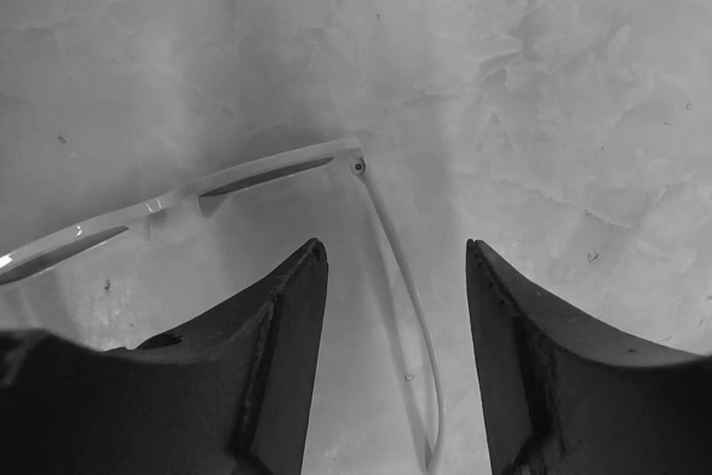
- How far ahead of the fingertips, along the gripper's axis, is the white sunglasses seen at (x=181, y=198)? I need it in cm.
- ~3.9 cm.
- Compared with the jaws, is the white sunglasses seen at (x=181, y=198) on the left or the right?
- Left.
